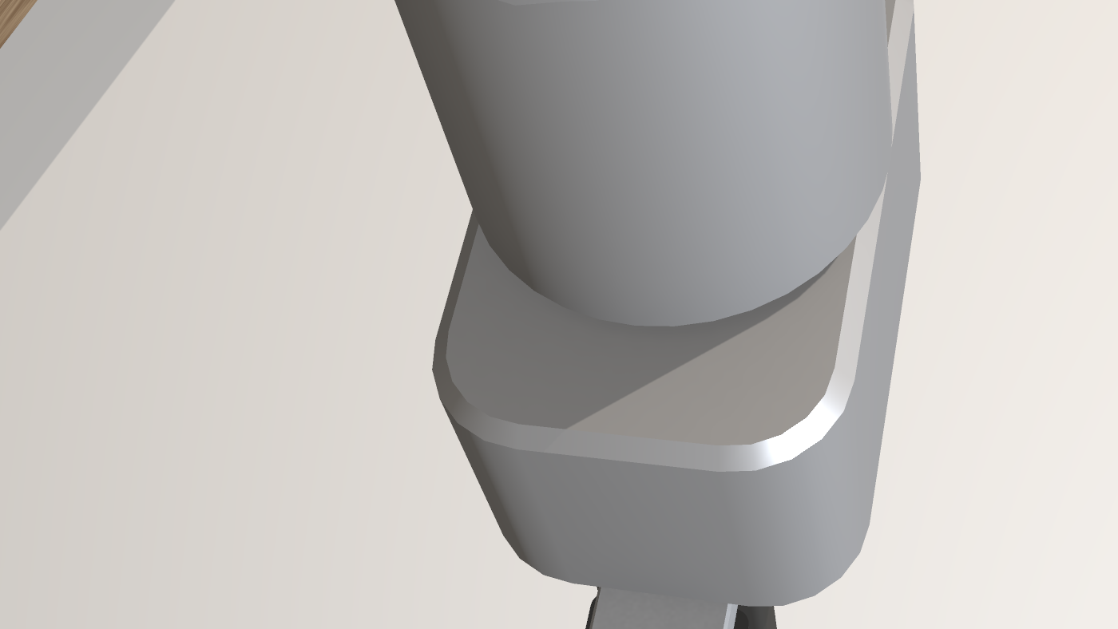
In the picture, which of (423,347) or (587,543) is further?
(423,347)

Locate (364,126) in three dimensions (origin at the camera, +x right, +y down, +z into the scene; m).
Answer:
(-0.145, -0.140, 1.452)

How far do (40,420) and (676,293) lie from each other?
4.108 feet

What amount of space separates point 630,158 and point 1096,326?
4.191 ft

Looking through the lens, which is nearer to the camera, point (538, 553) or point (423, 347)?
point (538, 553)

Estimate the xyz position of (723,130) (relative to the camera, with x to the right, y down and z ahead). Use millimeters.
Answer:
(18, -20, 215)

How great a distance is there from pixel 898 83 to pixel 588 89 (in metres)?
0.074

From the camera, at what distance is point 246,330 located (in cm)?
143.4

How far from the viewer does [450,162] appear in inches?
57.02

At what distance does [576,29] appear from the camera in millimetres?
199

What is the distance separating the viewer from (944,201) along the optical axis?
1445mm

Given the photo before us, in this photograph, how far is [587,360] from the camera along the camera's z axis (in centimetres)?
25.0

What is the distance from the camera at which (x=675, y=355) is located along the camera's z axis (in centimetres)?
24.8

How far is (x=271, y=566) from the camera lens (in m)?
1.413

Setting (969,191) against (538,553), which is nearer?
(538,553)

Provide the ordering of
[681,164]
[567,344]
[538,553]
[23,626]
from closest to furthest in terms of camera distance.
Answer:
[681,164], [567,344], [538,553], [23,626]

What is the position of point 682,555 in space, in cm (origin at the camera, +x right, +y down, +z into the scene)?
(1.7, 3.3, 26.4)

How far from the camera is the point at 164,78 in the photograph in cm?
145.6

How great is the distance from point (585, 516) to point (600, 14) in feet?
0.282

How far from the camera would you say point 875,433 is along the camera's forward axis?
27.5 centimetres

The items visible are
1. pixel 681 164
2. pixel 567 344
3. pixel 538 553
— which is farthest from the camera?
pixel 538 553

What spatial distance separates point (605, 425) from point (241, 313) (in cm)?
121.5

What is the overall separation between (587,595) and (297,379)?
26.5 cm
